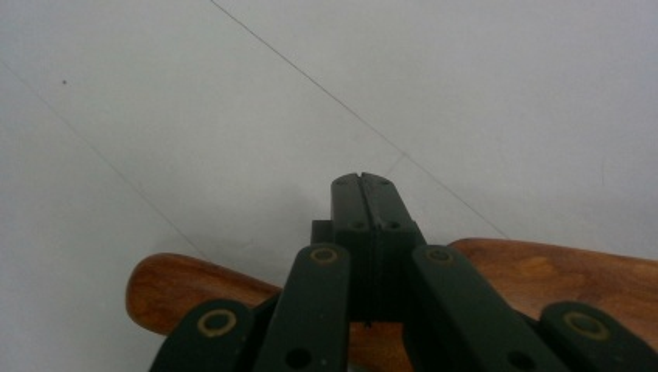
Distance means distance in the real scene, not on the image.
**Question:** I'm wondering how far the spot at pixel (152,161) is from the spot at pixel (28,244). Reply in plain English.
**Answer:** About 6.6 cm apart.

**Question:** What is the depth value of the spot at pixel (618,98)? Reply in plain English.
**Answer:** I'd estimate 15.4 cm.

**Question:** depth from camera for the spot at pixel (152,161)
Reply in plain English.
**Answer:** Looks like 15.6 cm.

